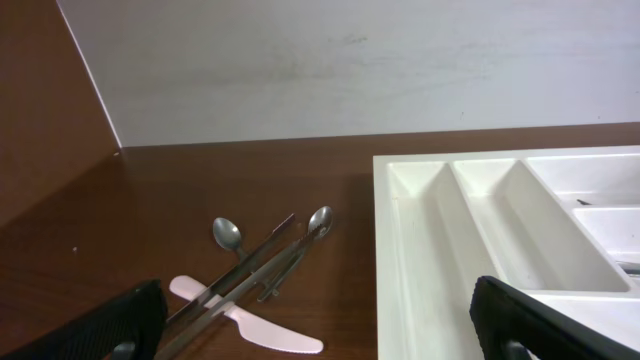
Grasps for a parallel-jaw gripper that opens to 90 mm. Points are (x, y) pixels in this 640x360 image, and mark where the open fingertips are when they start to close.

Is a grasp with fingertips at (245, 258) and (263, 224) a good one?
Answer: No

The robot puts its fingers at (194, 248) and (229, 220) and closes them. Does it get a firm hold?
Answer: No

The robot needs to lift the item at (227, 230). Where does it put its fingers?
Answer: [[217, 260], [235, 220]]

